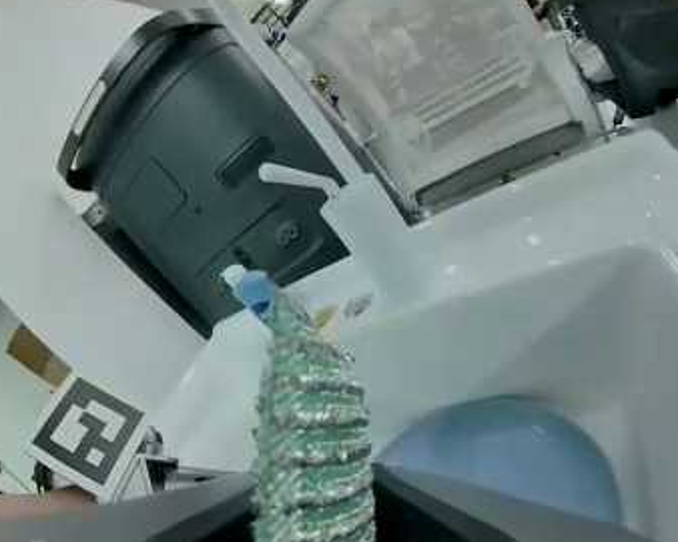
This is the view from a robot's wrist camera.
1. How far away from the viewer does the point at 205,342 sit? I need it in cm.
74.5cm.
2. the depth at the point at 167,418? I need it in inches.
16.2in.
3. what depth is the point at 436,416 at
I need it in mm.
295mm.
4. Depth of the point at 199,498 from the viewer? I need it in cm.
6.3cm.
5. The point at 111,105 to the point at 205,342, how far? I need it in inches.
23.1in.
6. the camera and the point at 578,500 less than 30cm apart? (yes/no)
Yes.
